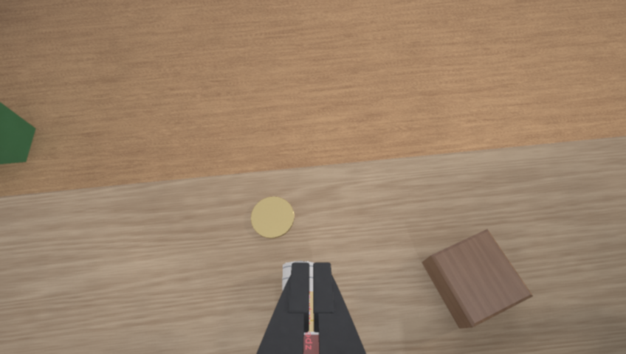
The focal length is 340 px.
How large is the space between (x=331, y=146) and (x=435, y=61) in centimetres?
53.4

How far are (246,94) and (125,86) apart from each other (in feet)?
1.48

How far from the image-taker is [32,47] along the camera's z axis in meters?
1.35

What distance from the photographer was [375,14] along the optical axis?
1389 millimetres

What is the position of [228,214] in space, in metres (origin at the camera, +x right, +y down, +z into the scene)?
(-0.050, 0.022, 0.203)

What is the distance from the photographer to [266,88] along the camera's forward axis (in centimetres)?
123.9

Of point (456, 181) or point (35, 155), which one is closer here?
point (456, 181)

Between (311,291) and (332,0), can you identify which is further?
(332,0)

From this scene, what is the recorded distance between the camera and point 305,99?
3.988ft

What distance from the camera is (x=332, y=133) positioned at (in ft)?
3.78

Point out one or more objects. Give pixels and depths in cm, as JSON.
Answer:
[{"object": "coin", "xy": [272, 217], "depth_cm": 19.9}, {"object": "block", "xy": [475, 279], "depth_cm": 16.5}]

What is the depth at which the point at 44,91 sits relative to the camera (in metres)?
1.25

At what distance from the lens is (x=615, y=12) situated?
1367 millimetres

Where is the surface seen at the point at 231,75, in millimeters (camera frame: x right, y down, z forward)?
(-300, -373, 1268)

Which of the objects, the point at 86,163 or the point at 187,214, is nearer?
the point at 187,214

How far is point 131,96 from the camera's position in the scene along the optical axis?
123.6 centimetres

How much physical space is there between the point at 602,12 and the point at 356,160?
3.928ft

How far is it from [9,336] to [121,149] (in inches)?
43.02
